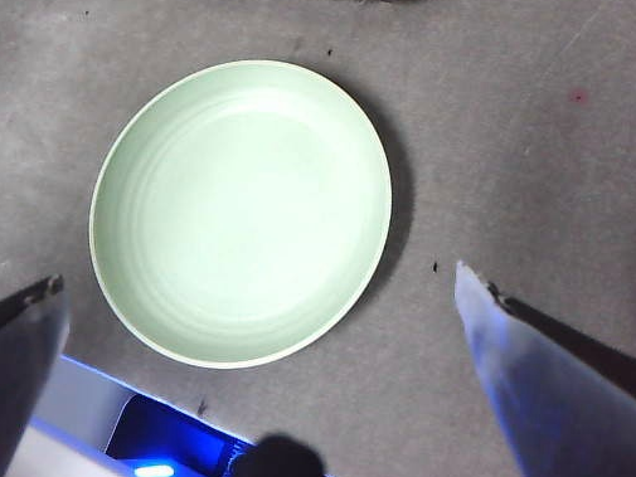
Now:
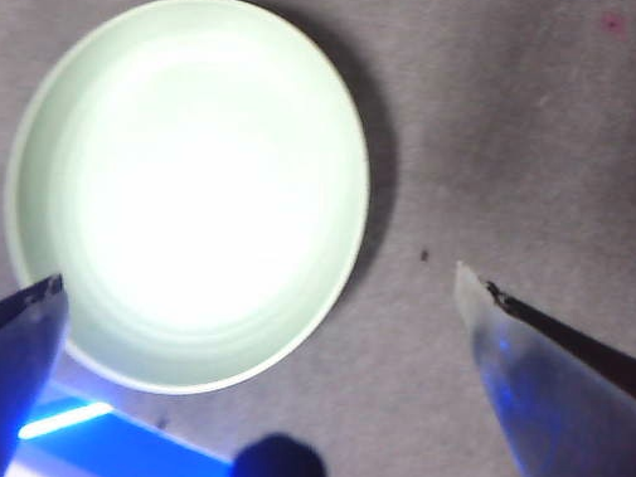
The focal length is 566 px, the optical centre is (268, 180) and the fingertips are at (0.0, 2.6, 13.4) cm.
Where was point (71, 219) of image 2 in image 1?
[138, 231]
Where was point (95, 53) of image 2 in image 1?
[172, 100]
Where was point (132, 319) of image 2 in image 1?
[184, 312]
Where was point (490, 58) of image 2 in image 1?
[486, 118]
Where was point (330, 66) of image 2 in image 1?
[364, 112]
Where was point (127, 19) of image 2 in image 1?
[201, 75]
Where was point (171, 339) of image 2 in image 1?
[218, 329]
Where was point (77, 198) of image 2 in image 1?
[144, 214]
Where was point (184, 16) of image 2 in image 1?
[248, 75]
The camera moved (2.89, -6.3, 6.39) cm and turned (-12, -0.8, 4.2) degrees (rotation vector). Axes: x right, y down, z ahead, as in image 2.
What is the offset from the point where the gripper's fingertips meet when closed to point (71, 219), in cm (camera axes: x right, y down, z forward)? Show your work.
Same point in image 1: (138, 231)
Lens distortion: small
With the camera's turn undone = (138, 231) rotated by (12, 0.8, -4.2) degrees = (146, 121)
Shift in y = 121 - 219 = -98 px
Pixels from centre = 121 - 180 = -59 px
Depth = (focal length * move down - pixels from centre * move ahead) / shift = (566 * (-6.3) - (-59) * 6.39) / (-98) = (-3565.8 - (-377.01)) / (-98) = -3188.79 / (-98) = 32.5 cm
Right of the camera = (x - centre x) * depth / focal length = (71 - 268) * 32.5 / 566 = -11.3 cm
Down from the camera = (y - centre y) * depth / focal length = (219 - 180) * 32.5 / 566 = 2.2 cm
From the fingertips = (right, down, depth) - fingertips = (-11.3, 2.2, 32.5) - (0.0, 2.6, 13.4) = (-11.3, -0.4, 19.1) cm
Between the fingers? no
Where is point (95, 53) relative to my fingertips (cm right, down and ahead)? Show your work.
Same point in image 1: (172, 100)
Lens distortion: small
With the camera's turn undone = (172, 100) rotated by (12, 0.8, -4.2) degrees = (165, -19)
Shift in y = -19 - 53 = -72 px
Pixels from centre = -19 - 180 = -199 px
Depth = (focal length * move down - pixels from centre * move ahead) / shift = (566 * (-6.3) - (-199) * 6.39) / (-72) = (-3565.8 - (-1271.61)) / (-72) = -2294.19 / (-72) = 31.9 cm
Right of the camera = (x - centre x) * depth / focal length = (95 - 268) * 31.9 / 566 = -9.8 cm
Down from the camera = (y - centre y) * depth / focal length = (53 - 180) * 31.9 / 566 = -7.2 cm
From the fingertips = (right, down, depth) - fingertips = (-9.8, -7.2, 31.9) - (0.0, 2.6, 13.4) = (-9.8, -9.8, 18.5) cm
Between the fingers? no
